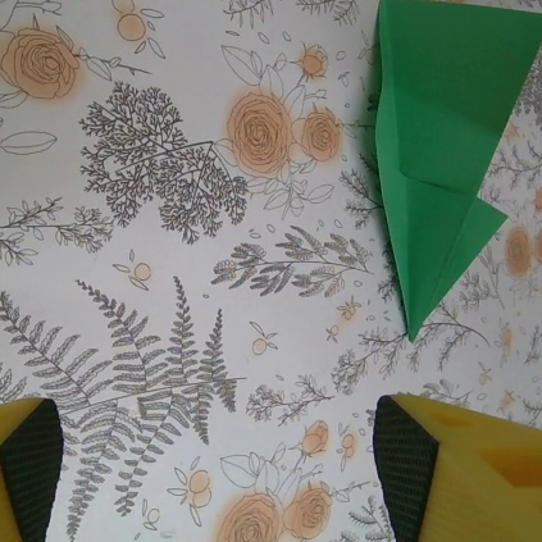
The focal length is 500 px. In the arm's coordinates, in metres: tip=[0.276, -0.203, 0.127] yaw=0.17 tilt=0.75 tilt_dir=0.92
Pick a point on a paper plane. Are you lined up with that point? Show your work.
Paper plane: at (441, 106)
Spot straight below the gripper: (45, 337)
Offset right in the picture: about 0.215 m
Offset up in the picture: about 0.112 m
Picture right, in the arm's axes = (cos(yaw), sin(yaw)) = (cos(0.17), sin(0.17)) = (0.986, 0.169)
Picture up, in the arm's axes = (-sin(yaw), cos(yaw)) = (-0.169, 0.986)
Move = offset right * picture right + offset up * picture up = 0.215 * (0.986, 0.169) + 0.112 * (-0.169, 0.986) = (0.193, 0.147) m
New position = tip + move = (0.276, -0.203) + (0.193, 0.147) = (0.469, -0.056) m
Length of the move = sqrt(0.193^2 + 0.147^2) = 0.243 m
Lined up (within 0.02 m)? 0.243 >= 0.02, so no
